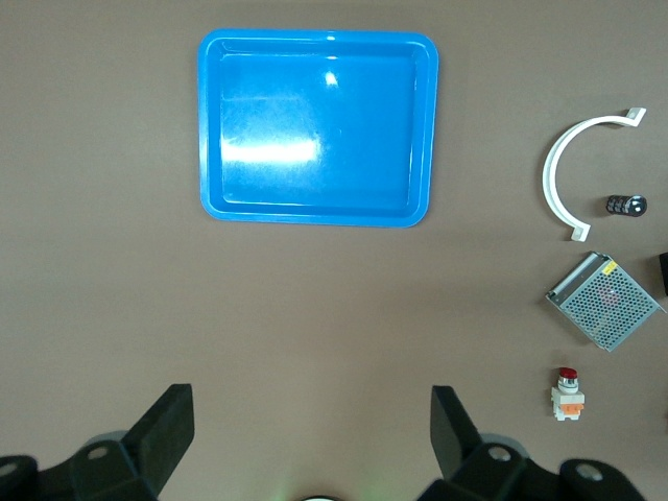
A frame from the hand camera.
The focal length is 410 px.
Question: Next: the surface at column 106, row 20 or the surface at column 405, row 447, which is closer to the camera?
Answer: surface at column 106, row 20

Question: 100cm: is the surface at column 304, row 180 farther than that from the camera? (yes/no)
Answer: No

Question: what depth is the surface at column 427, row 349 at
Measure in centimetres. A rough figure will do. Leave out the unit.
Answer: 65

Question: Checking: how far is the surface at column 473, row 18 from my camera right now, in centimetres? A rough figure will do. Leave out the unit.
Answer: 56

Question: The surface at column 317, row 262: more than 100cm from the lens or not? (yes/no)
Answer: No

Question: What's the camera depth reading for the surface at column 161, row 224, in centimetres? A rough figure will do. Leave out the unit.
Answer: 63

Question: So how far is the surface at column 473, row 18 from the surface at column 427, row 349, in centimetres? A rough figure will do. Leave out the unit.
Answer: 49

